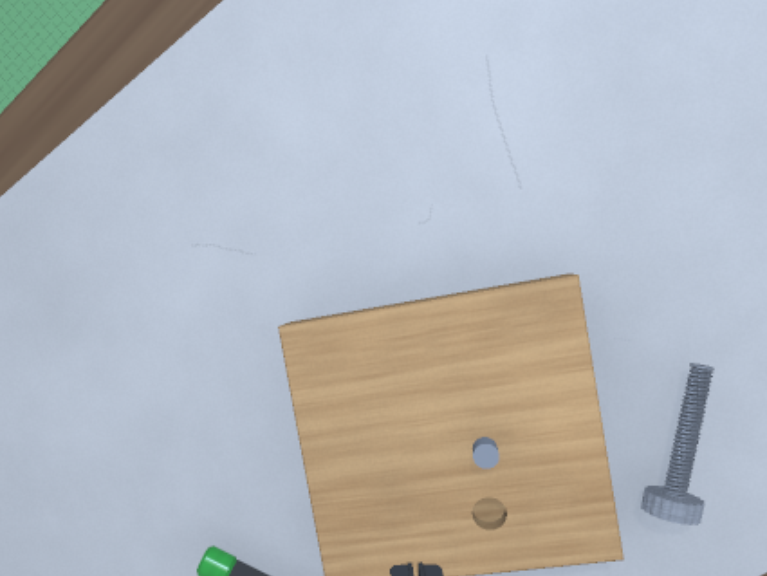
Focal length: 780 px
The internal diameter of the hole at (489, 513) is 1 centimetre.
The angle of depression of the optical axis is 84°.
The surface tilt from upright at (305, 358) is 90°.
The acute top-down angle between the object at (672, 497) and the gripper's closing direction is 79°.
